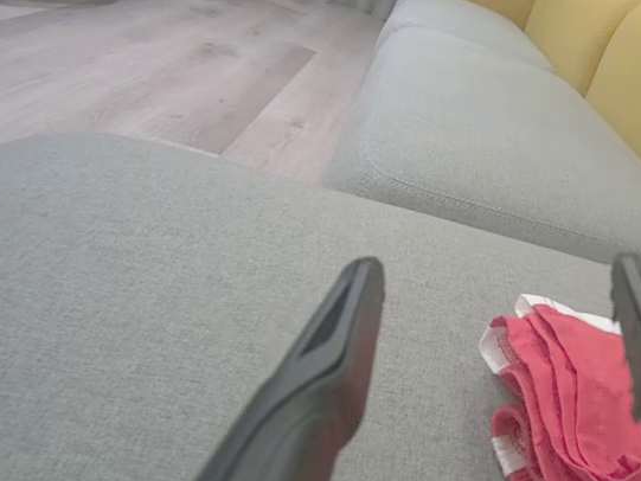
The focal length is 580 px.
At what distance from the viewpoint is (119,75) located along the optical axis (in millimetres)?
1664

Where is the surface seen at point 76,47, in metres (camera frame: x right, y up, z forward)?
(-0.630, 0.517, 1.760)

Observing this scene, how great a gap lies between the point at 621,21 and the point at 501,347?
1574 mm

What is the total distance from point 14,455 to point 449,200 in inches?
19.70

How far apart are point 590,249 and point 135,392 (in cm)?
55.1

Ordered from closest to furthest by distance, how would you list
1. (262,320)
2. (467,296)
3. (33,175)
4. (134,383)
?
(134,383) → (262,320) → (467,296) → (33,175)

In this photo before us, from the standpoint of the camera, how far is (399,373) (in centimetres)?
31.9

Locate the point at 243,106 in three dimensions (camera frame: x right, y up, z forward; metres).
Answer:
(-0.199, 0.368, 1.695)

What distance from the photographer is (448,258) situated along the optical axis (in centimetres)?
44.7

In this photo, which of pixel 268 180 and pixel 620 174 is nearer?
pixel 268 180

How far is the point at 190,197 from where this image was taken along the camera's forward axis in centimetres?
46.0

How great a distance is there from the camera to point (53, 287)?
34.7cm

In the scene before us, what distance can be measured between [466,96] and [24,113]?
90.9 centimetres

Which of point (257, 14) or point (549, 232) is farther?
point (257, 14)

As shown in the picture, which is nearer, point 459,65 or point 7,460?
point 7,460

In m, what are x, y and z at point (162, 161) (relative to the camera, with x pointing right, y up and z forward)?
(-0.119, 0.063, 0.509)

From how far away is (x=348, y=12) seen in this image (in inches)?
134.11

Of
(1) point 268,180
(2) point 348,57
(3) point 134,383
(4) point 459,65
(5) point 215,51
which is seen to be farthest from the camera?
(2) point 348,57

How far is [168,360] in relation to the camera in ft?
1.01

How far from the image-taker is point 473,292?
40.3 centimetres

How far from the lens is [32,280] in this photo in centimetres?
34.8

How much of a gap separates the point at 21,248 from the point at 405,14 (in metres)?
1.70

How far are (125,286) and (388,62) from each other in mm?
933
